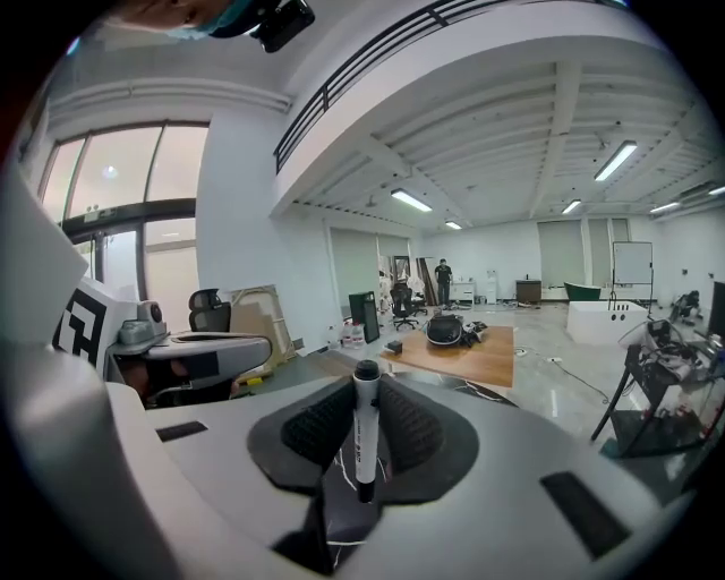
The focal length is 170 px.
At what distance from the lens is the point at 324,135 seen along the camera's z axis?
1320mm

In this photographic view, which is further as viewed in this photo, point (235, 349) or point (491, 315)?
point (491, 315)

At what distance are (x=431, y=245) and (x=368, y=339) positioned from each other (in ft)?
13.63

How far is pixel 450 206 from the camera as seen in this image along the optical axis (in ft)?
12.29

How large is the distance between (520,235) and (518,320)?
2878mm

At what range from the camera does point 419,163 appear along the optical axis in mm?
2109

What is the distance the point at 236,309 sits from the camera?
2.19 m

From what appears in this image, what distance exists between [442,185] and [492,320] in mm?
3442

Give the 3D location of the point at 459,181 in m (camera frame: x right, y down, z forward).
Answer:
(1.714, -2.007, 2.604)

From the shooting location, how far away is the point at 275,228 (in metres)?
2.74

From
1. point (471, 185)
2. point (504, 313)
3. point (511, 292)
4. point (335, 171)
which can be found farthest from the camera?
point (511, 292)

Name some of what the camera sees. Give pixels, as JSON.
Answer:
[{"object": "white marker", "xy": [364, 436]}]

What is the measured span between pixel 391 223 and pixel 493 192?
3002mm

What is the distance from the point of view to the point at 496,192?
2868 mm

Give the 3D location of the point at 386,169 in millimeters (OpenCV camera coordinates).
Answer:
(306, -1796, 2207)

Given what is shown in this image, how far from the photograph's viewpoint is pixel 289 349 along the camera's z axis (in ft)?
8.63

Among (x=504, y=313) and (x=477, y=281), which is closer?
(x=504, y=313)

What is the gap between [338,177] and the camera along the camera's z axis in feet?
7.54
